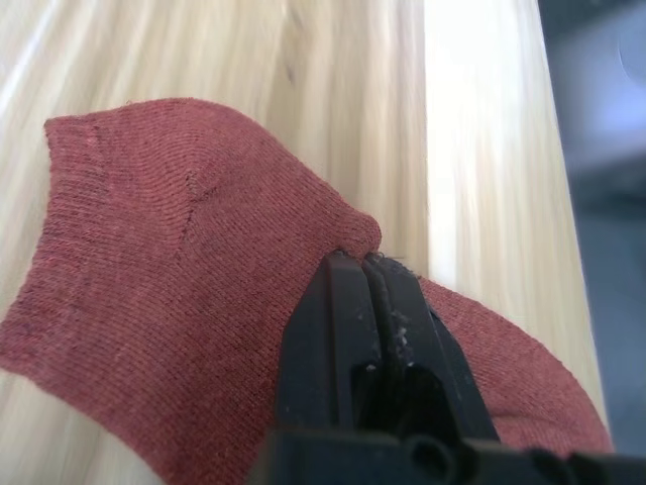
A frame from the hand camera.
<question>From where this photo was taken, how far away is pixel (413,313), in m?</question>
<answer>0.072</answer>
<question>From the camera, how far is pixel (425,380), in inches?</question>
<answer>2.5</answer>
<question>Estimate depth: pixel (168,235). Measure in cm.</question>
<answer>9.2</answer>
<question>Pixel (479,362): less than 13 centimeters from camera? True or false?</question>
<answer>True</answer>
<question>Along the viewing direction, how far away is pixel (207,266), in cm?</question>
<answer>9.2</answer>
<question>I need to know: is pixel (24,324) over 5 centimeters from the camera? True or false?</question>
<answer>True</answer>
